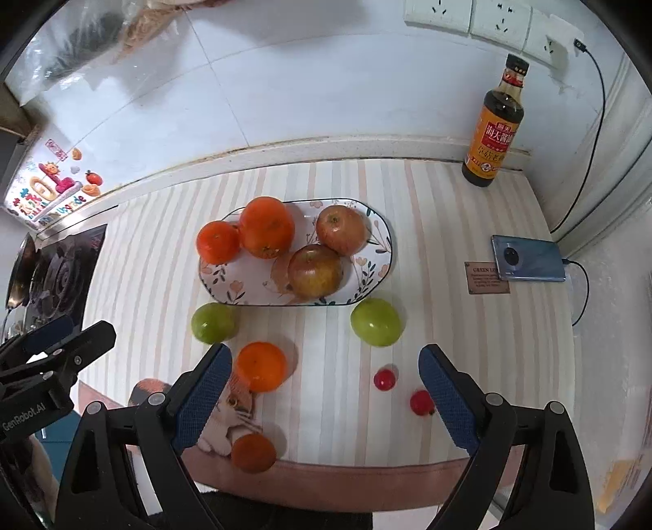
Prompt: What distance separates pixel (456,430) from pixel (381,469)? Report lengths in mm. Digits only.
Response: 259

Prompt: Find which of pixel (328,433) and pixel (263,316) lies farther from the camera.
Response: pixel (263,316)

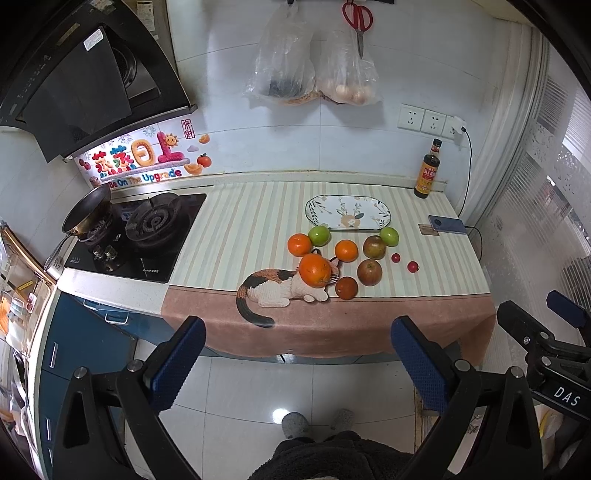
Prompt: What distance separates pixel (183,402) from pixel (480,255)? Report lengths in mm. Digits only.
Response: 1656

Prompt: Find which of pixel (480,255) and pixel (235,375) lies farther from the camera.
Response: pixel (235,375)

